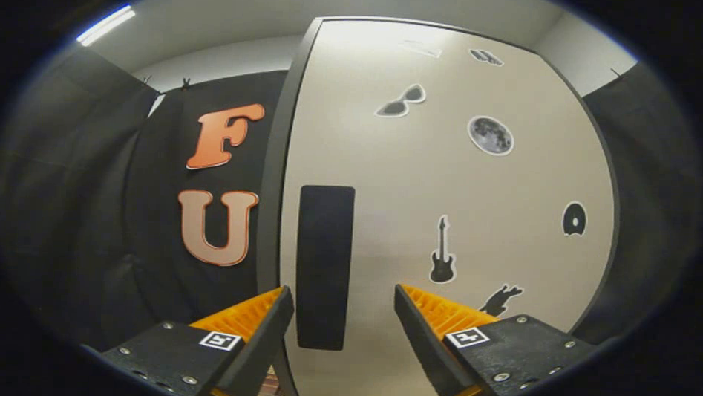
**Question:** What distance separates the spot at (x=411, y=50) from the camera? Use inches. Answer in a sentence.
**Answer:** It's roughly 8.5 in from the lens.

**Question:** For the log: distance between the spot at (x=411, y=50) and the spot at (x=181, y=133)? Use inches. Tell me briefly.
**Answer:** About 29.8 in.

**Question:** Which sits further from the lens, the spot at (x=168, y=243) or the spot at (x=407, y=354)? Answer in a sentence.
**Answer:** That's the spot at (x=168, y=243).

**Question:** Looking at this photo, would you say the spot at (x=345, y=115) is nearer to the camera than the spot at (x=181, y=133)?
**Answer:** Yes

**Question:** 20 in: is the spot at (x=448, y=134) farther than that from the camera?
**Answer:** No

